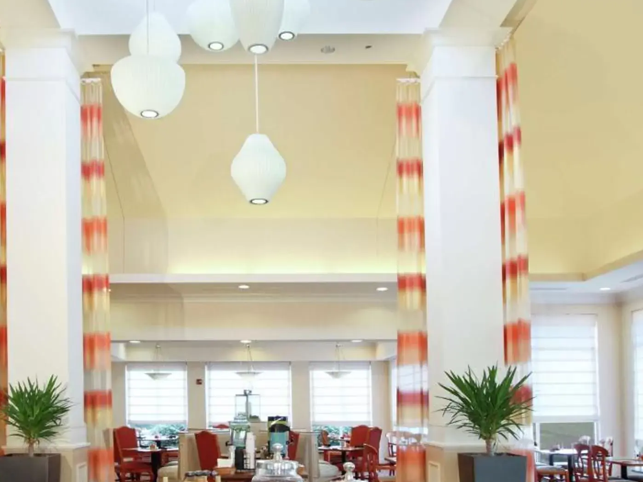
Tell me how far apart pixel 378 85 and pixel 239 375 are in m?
6.10

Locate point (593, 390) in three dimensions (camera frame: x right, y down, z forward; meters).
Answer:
(4.57, 2.57, 14.99)

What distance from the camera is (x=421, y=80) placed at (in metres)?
8.90

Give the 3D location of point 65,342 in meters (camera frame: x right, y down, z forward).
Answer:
(-2.35, 0.93, 7.55)

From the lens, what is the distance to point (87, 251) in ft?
27.7

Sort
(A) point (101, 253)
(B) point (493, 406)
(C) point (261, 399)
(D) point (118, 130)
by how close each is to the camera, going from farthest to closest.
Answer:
(C) point (261, 399) → (D) point (118, 130) → (A) point (101, 253) → (B) point (493, 406)

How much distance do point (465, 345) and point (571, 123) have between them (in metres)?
4.71

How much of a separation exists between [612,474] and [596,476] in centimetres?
330

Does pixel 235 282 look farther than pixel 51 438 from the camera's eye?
Yes

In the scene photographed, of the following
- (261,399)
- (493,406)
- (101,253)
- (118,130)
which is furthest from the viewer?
(261,399)

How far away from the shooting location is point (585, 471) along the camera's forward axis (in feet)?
35.5

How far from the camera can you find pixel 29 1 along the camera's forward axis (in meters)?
7.33

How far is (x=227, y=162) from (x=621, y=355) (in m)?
7.66

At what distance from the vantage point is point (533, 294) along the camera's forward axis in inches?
573

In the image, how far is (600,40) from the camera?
9.79 m

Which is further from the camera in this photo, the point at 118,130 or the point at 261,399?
the point at 261,399

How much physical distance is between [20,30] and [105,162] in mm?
4090

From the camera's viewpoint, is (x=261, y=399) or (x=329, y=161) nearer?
(x=329, y=161)

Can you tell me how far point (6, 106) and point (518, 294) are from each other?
16.8 feet

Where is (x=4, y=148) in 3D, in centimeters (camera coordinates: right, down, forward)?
(-302, -89, 784)

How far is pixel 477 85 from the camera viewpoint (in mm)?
8408

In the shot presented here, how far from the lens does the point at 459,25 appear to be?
821 centimetres

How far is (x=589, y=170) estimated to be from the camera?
41.0 ft
